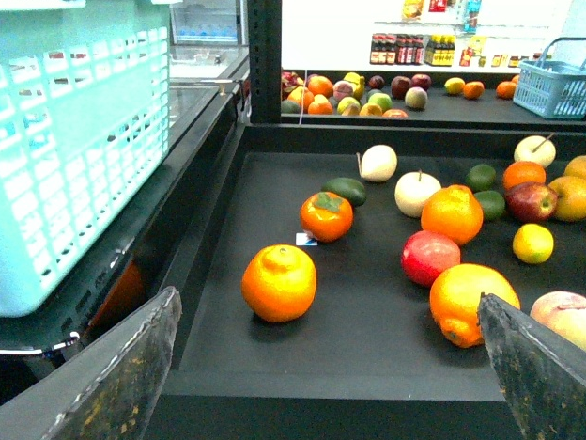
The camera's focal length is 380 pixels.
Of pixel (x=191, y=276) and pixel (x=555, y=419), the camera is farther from pixel (x=191, y=276).
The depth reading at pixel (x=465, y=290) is 435 mm.
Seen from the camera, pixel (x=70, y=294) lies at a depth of 286 mm.
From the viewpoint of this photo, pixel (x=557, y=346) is 76 mm away.
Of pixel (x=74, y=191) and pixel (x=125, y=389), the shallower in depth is pixel (x=125, y=389).
